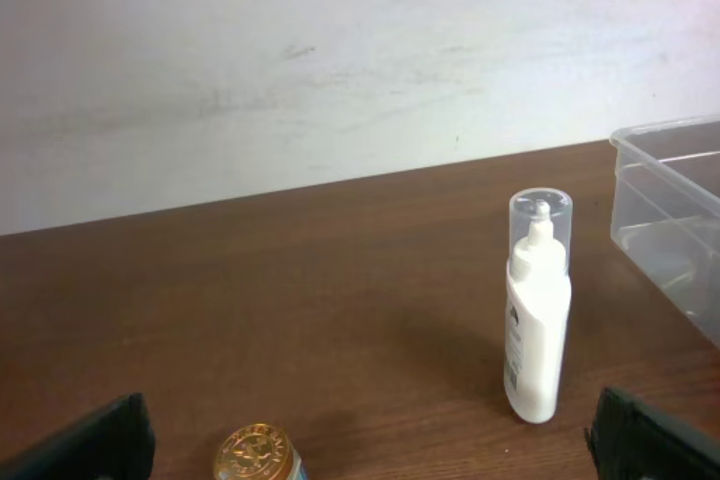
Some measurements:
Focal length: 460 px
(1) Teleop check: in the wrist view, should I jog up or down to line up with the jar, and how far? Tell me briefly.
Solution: Should be 11.7 cm down.
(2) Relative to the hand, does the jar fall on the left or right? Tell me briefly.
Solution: Left!
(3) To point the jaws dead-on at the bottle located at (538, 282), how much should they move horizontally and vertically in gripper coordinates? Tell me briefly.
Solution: Shift 8.1 cm right and 3.9 cm down.
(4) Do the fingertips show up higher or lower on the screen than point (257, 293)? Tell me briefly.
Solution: In the 2D image, the fingertips appear lower than point (257, 293).
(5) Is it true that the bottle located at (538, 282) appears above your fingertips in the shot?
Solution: Yes.
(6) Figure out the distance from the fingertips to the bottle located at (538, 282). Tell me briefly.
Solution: Approximately 15.4 cm.
